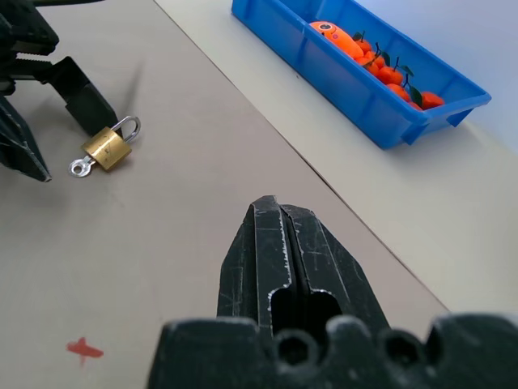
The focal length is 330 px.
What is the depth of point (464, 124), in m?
0.531
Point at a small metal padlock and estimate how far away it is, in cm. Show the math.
Pixel: (107, 149)
Endpoints: (96, 135), (117, 163)
Size in the image = sqrt((117 - 96)**2 + (163 - 135)**2) = 35 px
Physical size ~ 2.3 cm
Distance from the camera = focal length * physical size / size in the image = 330 * 2.3 / 35 = 21.7 cm
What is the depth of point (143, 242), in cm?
19.8
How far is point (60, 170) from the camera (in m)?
0.211
